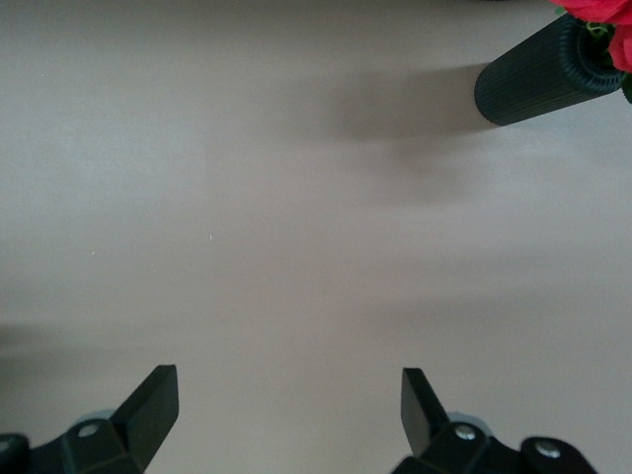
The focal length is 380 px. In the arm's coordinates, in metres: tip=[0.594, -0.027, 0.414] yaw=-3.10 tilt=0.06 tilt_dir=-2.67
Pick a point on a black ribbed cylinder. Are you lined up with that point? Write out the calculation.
Black ribbed cylinder: at (547, 74)
Going straight down, the gripper lands at: (293, 253)
Gap right in the picture ≈ 0.282 m
Gap up in the picture ≈ 0.213 m
Picture right, in the arm's axes = (cos(yaw), sin(yaw)) = (cos(-3.10), sin(-3.10)) = (-0.999, -0.042)
Picture up, in the arm's axes = (-sin(yaw), cos(yaw)) = (0.042, -0.999)
Move = gap right · picture right + gap up · picture up = 0.282 · (-0.999, -0.042) + 0.213 · (0.042, -0.999) = (-0.273, -0.225) m
Target = tip + move = (0.594, -0.027) + (-0.273, -0.225) = (0.321, -0.252) m
Length of the move = √((-0.273)² + (-0.225)²) = 0.354 m
Lined up (within 0.02 m)? 0.354 ≥ 0.02, so no
